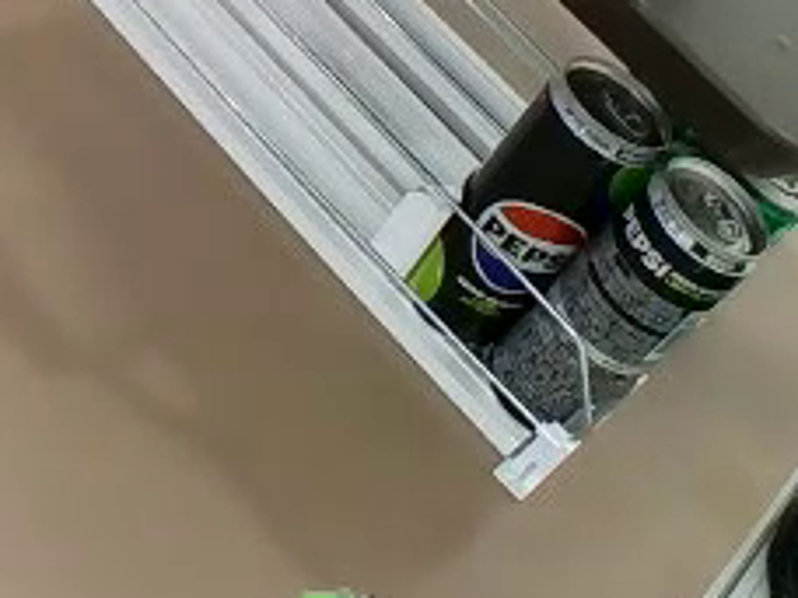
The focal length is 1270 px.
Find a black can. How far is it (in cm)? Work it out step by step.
Position in the image: (589, 134)
Opposite edges: (491, 158), (583, 240)
Apparent span = sqrt((583 - 491)^2 + (240 - 158)^2) = 123 px
True span ≈ 5.1 cm
Distance = focal length * true span / apparent span = 1270 * 5.1 / 123 = 52.7 cm
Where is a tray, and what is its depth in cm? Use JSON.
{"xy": [792, 19], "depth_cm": 56.0}
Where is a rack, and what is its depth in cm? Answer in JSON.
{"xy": [358, 106], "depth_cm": 65.7}
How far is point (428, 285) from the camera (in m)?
0.556
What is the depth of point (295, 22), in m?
0.676
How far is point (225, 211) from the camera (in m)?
0.560
